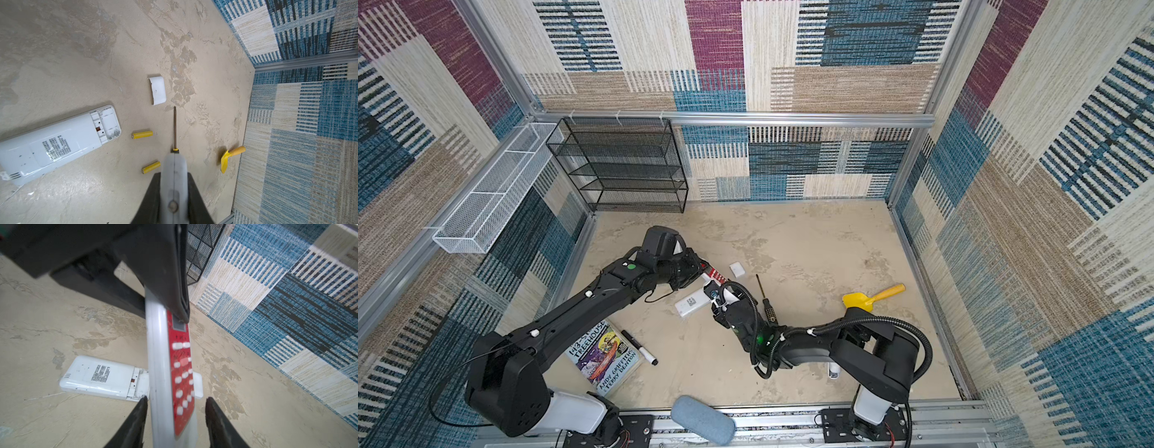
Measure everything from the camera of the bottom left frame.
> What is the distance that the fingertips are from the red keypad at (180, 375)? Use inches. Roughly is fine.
1
